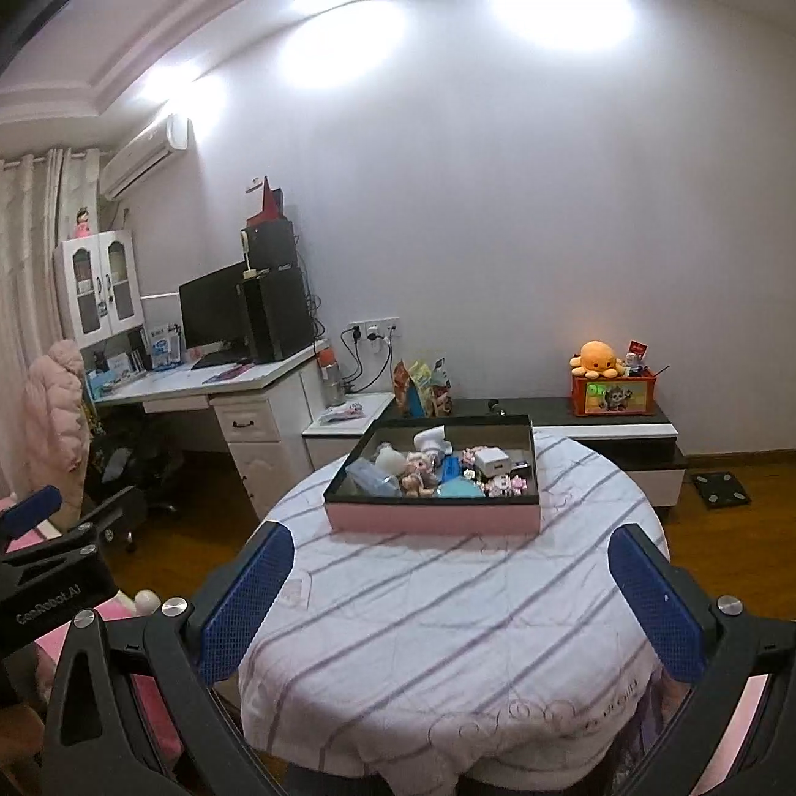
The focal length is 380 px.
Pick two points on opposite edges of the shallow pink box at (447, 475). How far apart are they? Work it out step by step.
True span ≈ 29.5 cm
Edges: (336, 475), (536, 475)
Apparent span = 536 - 336 = 200 px
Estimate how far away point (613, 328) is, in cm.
144.6
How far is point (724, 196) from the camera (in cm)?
108.3
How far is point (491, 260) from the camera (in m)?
1.427
